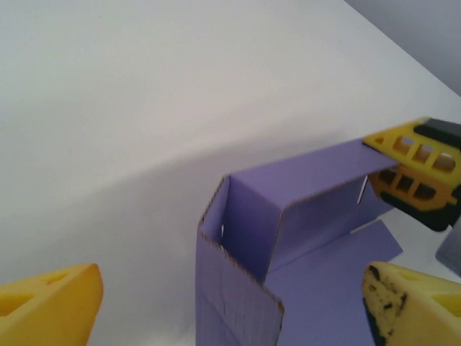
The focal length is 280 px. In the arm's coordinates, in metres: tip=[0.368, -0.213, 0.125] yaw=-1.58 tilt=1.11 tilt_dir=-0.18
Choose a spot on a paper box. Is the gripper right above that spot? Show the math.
Paper box: pixel (282, 262)
Going straight down, the gripper lands at: (176, 325)
Offset right in the image ≈ 0.081 m
Offset up in the image ≈ 0.049 m
Image right, in the arm's axes = (cos(yaw), sin(yaw)) = (cos(-1.58), sin(-1.58)) = (-0.009, -1.000)
Image up, in the arm's axes = (-sin(yaw), cos(yaw)) = (1.000, -0.009)
Move = offset right × image right + offset up × image up = 0.081 × (-0.009, -1.000) + 0.049 × (1.000, -0.009) = (0.048, -0.081) m
Goal = tip + move = (0.368, -0.213) + (0.048, -0.081) = (0.416, -0.294) m
Length of the move = √(0.048² + (-0.081)²) = 0.094 m
Lined up (within 0.02 m)? 0.094 ≥ 0.02, so no
